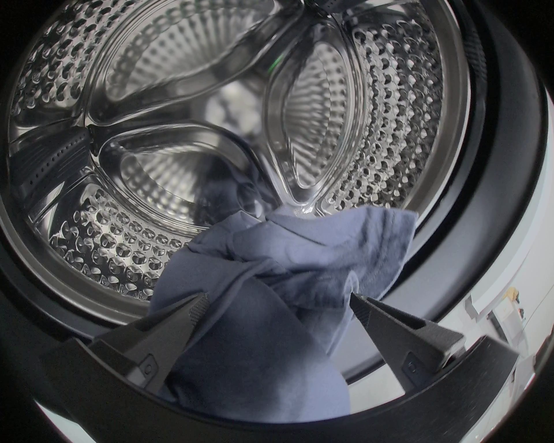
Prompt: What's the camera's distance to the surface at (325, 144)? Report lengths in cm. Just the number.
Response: 28.1

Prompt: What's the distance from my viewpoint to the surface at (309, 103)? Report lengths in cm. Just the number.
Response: 21.6

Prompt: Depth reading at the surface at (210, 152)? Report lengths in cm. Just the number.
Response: 21.6

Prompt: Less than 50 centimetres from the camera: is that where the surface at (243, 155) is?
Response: Yes.

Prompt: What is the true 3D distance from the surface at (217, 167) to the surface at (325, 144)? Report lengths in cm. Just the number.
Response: 21.6

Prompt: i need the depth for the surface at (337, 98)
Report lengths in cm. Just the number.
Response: 22.0

